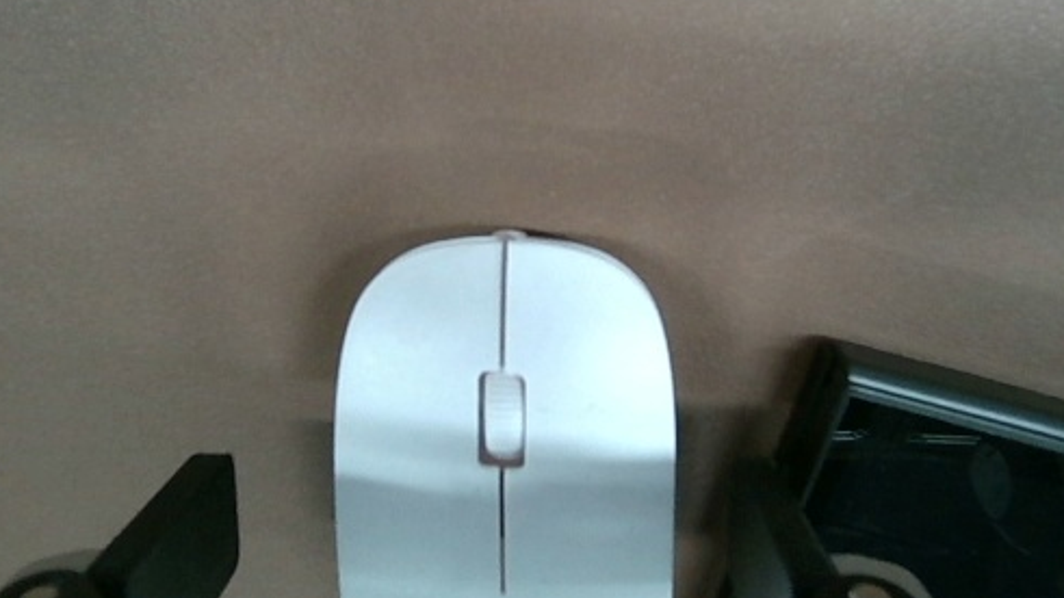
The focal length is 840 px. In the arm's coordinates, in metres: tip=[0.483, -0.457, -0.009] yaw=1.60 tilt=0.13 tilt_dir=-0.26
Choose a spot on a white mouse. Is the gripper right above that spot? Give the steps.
White mouse: pixel (503, 475)
Going straight down, the gripper lands at: (482, 506)
Gap right in the picture ~ 0.007 m
Gap up in the picture ~ 0.022 m
Picture right, in the arm's axes = (cos(yaw), sin(yaw)) = (cos(1.60), sin(1.60)) = (-0.029, 1.000)
Picture up, in the arm's axes = (-sin(yaw), cos(yaw)) = (-1.000, -0.029)
Move = gap right * picture right + gap up * picture up = 0.007 * (-0.029, 1.000) + 0.022 * (-1.000, -0.029) = (-0.022, 0.006) m
New position = tip + move = (0.483, -0.457) + (-0.022, 0.006) = (0.461, -0.451) m
Distance to move = sqrt((-0.022)**2 + 0.006**2) = 0.023 m
Lined up (within 0.02 m)? 0.023 >= 0.02, so no
